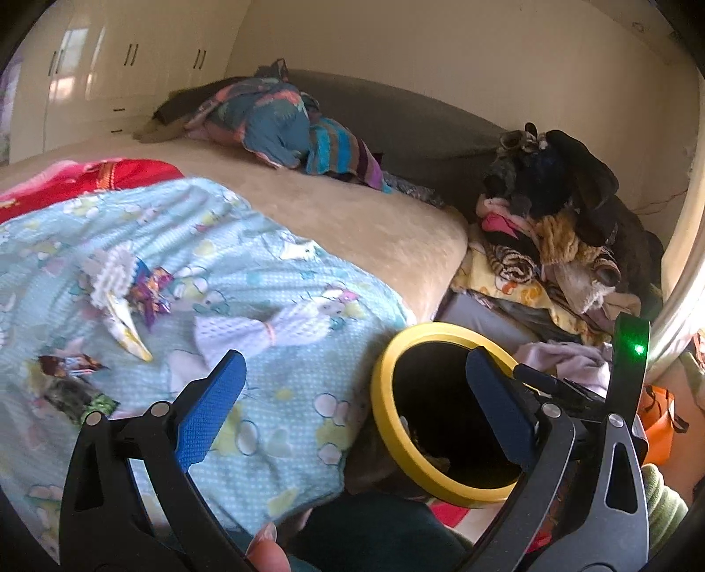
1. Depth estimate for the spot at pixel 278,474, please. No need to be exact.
18 cm
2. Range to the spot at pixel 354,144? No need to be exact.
113 cm
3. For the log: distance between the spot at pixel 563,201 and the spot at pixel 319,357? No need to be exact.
106 cm
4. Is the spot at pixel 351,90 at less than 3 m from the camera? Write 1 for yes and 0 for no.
1
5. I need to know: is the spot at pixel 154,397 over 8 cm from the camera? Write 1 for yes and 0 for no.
1
